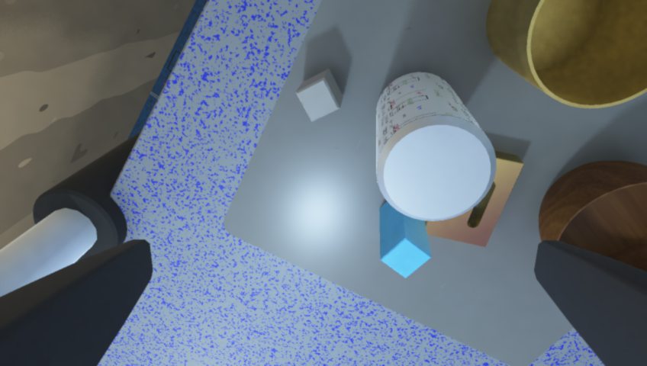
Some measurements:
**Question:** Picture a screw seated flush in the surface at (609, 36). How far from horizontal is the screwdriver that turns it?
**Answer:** 2 degrees

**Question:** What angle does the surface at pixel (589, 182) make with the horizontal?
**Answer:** 86 degrees

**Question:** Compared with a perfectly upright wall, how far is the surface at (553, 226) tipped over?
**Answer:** 2 degrees

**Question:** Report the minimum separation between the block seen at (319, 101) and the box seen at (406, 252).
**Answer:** 99 millimetres

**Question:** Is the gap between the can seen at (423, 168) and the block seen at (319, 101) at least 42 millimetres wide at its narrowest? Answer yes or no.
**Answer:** No

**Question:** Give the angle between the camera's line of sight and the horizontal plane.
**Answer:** 62 degrees

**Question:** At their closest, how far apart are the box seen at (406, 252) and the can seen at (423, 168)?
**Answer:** 40 millimetres

